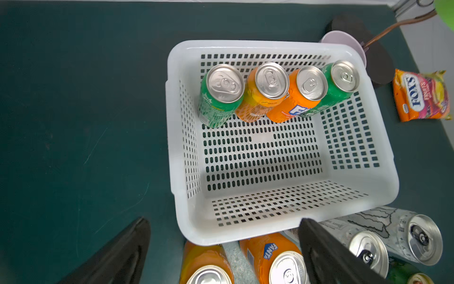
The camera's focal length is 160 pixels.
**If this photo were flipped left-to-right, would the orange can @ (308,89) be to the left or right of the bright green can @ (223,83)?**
left

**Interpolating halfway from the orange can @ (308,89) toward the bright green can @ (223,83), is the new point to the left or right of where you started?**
left

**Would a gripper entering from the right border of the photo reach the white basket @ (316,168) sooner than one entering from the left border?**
yes

